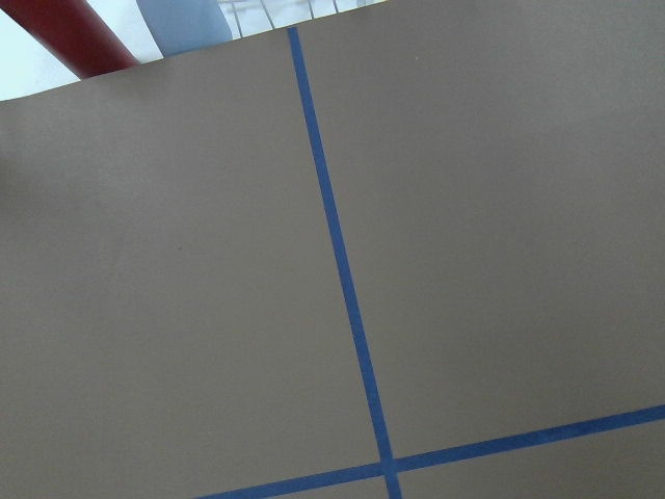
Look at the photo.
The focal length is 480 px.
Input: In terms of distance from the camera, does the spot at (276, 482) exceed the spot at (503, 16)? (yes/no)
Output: no
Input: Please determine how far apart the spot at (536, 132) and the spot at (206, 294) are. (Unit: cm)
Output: 31.8
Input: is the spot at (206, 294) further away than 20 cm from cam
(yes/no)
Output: yes
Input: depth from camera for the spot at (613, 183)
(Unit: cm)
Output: 39.9
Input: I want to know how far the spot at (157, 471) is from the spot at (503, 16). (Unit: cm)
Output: 49.7
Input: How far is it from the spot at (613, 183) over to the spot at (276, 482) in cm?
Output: 36.6
